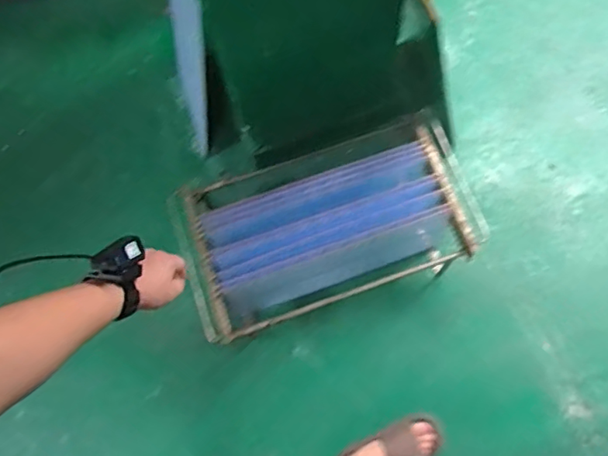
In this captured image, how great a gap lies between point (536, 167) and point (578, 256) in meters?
0.290

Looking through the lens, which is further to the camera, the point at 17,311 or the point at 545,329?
the point at 545,329

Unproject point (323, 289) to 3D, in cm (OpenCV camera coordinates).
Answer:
(4.9, 15.9, 140.9)

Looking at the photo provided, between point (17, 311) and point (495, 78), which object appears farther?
point (495, 78)

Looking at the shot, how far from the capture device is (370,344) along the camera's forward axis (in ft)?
4.595

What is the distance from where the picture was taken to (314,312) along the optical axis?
4.642 feet

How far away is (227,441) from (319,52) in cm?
97.1

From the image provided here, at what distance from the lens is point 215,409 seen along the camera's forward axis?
4.622 feet

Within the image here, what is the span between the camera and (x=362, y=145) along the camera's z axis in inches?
57.78

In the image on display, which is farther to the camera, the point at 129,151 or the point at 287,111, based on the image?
the point at 129,151

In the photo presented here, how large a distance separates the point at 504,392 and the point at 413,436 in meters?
0.287

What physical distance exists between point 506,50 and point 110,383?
1562 millimetres

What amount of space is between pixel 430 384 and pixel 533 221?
1.811 ft

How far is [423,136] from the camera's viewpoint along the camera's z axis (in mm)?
1363

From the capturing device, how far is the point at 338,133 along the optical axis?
60.48 inches

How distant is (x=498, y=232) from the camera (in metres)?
1.519

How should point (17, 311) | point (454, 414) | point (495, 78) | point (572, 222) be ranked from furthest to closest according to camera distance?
1. point (495, 78)
2. point (572, 222)
3. point (454, 414)
4. point (17, 311)

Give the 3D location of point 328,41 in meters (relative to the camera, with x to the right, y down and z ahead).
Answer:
(0.055, -0.418, 1.222)

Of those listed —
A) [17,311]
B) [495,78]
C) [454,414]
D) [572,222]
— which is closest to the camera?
[17,311]

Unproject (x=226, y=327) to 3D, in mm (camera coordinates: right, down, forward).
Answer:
(-177, 227, 1253)

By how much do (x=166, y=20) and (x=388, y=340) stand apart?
47.09 inches

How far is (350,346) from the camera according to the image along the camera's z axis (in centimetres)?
140.1

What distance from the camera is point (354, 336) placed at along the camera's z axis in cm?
140.4
